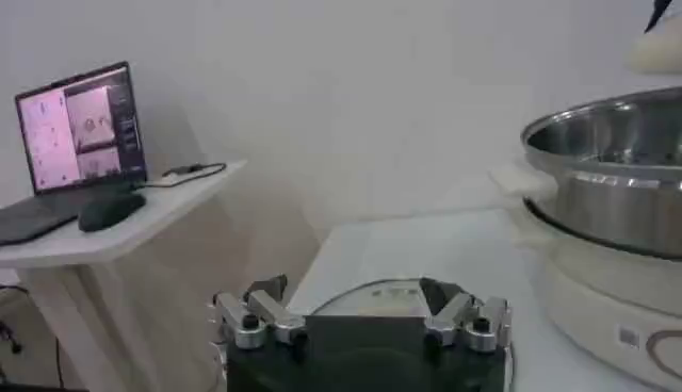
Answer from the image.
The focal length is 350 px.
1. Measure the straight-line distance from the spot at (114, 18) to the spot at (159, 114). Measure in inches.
About 9.6 inches
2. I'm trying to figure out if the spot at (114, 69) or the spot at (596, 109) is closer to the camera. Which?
The spot at (596, 109)
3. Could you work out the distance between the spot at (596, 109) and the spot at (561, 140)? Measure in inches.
About 2.4 inches
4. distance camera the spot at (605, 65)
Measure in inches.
About 23.0 inches
